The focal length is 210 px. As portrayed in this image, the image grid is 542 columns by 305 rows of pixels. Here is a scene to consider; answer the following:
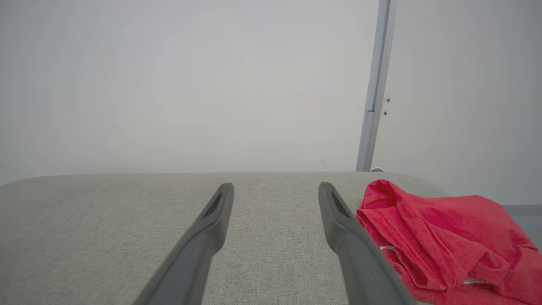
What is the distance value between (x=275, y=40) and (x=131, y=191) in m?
0.454

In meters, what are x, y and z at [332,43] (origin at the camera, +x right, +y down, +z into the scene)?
(0.151, -0.264, 0.504)

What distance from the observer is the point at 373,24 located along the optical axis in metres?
0.488

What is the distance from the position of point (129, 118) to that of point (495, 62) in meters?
1.016

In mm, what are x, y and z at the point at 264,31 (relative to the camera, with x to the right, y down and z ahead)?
(-13, -287, 493)

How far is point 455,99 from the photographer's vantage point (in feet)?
1.866

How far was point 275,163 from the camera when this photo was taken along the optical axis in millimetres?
633

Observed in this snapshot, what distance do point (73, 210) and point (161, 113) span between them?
31.1 cm

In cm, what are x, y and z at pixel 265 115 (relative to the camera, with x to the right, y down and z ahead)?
(-1.3, -10.0, 57.7)

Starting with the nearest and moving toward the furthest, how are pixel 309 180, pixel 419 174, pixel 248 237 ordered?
1. pixel 248 237
2. pixel 309 180
3. pixel 419 174

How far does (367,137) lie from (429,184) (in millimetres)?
223

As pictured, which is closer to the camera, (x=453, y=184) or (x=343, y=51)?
(x=343, y=51)

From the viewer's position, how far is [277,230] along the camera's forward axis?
286mm

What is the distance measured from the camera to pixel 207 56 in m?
0.517

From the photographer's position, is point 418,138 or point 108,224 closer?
point 108,224

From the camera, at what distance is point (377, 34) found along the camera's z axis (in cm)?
50.4

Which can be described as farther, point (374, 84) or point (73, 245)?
point (374, 84)

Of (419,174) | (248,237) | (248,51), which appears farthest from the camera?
(419,174)

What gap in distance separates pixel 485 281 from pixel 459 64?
1.881 feet

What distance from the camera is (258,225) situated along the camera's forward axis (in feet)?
0.971

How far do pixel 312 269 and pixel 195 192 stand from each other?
0.794ft

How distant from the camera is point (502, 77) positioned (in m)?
0.543

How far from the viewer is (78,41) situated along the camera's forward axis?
501 mm
